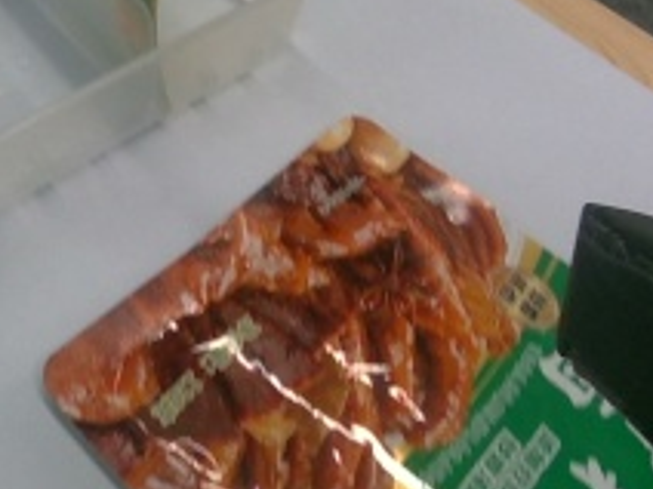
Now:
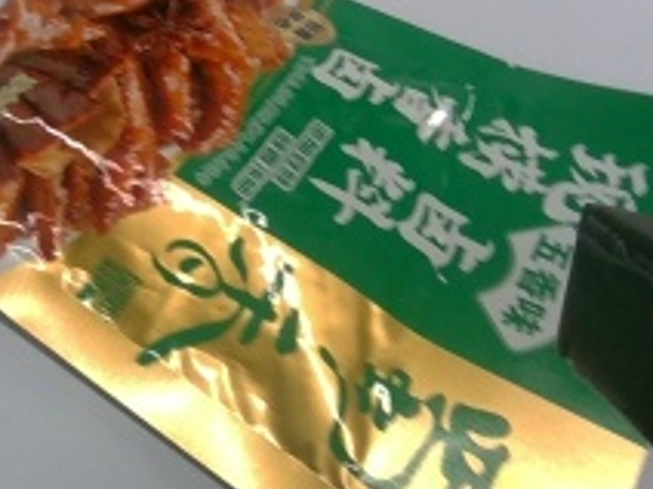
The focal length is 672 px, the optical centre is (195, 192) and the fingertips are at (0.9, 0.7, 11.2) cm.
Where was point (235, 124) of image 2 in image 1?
[460, 417]
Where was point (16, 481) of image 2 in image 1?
out of view
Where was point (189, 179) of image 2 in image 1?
[413, 478]
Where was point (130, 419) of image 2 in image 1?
out of view
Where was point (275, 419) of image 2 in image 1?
out of view
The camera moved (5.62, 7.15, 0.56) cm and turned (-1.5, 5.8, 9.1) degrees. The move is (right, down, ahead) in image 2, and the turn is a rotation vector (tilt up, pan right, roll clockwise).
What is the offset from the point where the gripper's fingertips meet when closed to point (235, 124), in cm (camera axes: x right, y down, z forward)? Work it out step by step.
Match in image 1: (460, 417)
Lens distortion: small
Corrected for the turn = (460, 417) rotated by (1.5, -5.8, -9.1) degrees = (412, 353)
Shift in y = 353 - 124 = 229 px
Pixels from centre = 353 - 192 = 161 px
Depth = (focal length * move down - pixels from centre * move ahead) / shift = (672 * 7.15 - 161 * 0.56) / 229 = (4804.8 - 90.16) / 229 = 4714.64 / 229 = 20.6 cm
Right of the camera = (x - centre x) * depth / focal length = (235 - 195) * 20.6 / 672 = 1.2 cm
Down from the camera = (y - centre y) * depth / focal length = (124 - 192) * 20.6 / 672 = -2.1 cm
From the fingertips = (right, down, depth) - fingertips = (1.2, -2.1, 20.6) - (0.9, 0.7, 11.2) = (0.3, -2.8, 9.4) cm
Is that point where the fingertips would close? no
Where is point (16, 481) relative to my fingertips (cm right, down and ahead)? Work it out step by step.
Match in image 1: out of view, so can't triangulate
Estimated depth ~ 16.2 cm
Right of the camera = (x - centre x) * depth / focal length = (16 - 195) * 16.2 / 672 = -4.3 cm
Down from the camera = (y - centre y) * depth / focal length = (481 - 192) * 16.2 / 672 = 7.0 cm
From the fingertips = (right, down, depth) - fingertips = (-4.3, 7.0, 16.2) - (0.9, 0.7, 11.2) = (-5.2, 6.3, 5.0) cm
Is that point where the fingertips would close? no
